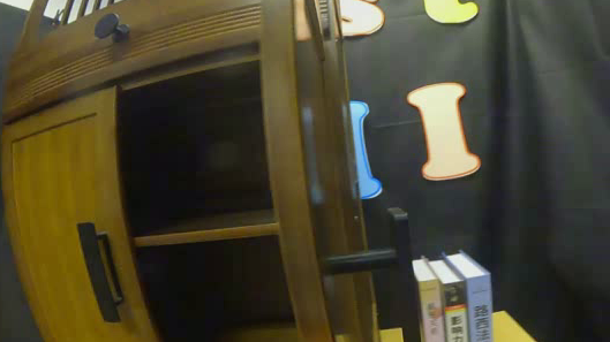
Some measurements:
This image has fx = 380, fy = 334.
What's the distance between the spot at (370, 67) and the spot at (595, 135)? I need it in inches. About 22.1 inches, straight-line.
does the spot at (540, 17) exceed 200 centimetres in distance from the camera no
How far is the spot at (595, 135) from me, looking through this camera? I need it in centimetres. The camera is 56.7 centimetres from the spot at (595, 135).
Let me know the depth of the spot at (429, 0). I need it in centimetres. About 88.7 centimetres from the camera.
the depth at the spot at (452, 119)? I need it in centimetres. 84.7 centimetres or so.
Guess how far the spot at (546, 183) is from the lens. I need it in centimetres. It's roughly 72.2 centimetres from the lens.
